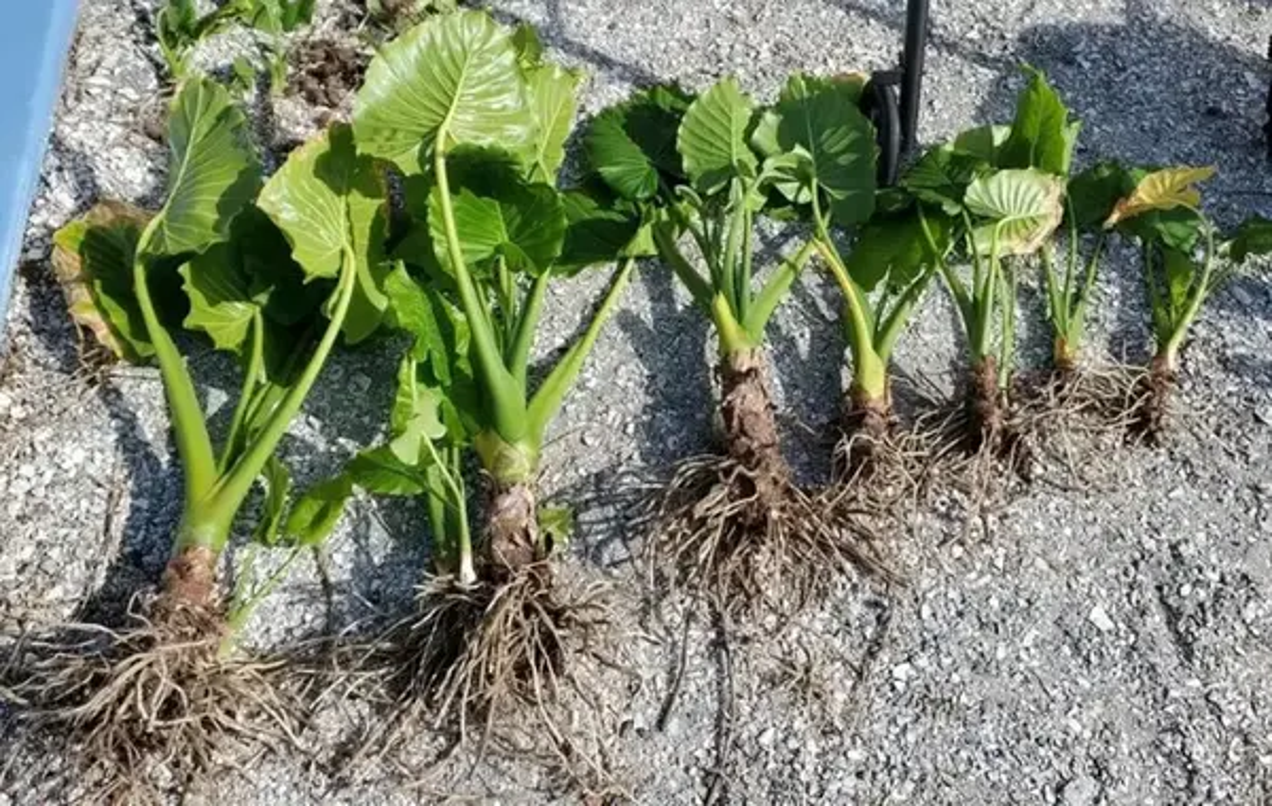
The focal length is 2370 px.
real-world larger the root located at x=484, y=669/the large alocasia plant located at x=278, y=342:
large alocasia plant
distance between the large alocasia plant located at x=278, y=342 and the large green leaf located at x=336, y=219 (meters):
0.17
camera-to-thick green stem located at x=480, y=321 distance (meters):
2.90
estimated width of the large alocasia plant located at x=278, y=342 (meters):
0.39
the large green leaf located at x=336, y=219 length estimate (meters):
0.25
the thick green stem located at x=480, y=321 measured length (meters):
0.39
